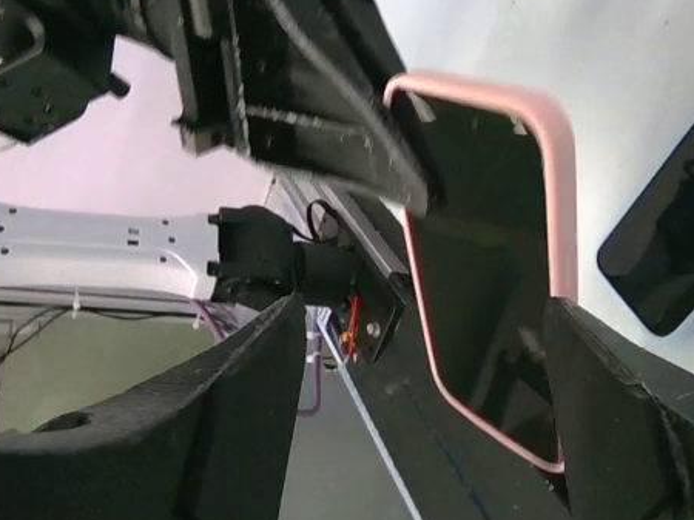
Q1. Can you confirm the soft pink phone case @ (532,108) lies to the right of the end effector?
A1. yes

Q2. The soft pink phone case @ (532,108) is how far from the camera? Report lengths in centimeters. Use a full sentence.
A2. The camera is separated from the soft pink phone case @ (532,108) by 16.6 cm.

